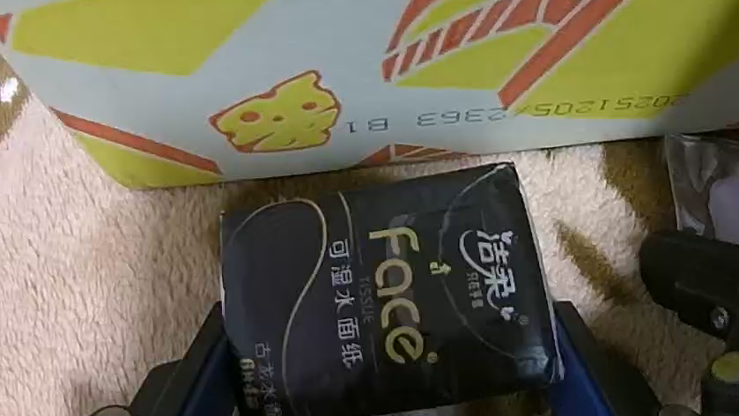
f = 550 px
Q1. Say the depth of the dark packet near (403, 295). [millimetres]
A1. about 97 millimetres

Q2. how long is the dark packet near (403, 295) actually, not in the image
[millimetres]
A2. about 61 millimetres

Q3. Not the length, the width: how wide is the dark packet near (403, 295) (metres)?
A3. about 0.043 metres

